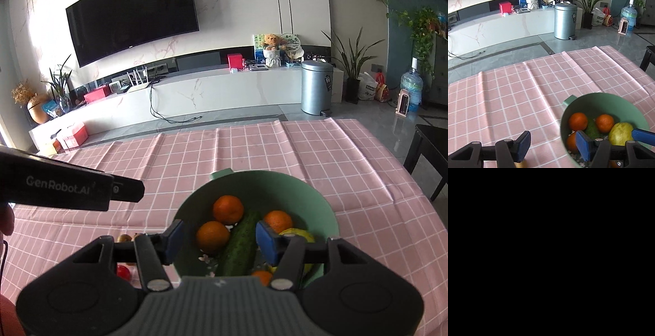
- Work out which of the yellow-green fruit seen at column 621, row 133 and the pink tablecloth seen at column 493, row 105 is closer to the camera.
- The yellow-green fruit.
- Work out which of the spot at column 567, row 43 and the spot at column 592, row 64 is closer to the camera.
- The spot at column 592, row 64.
- Work out which of the spot at column 590, row 67 and the spot at column 632, row 106 is closer to the camera.
- The spot at column 632, row 106.
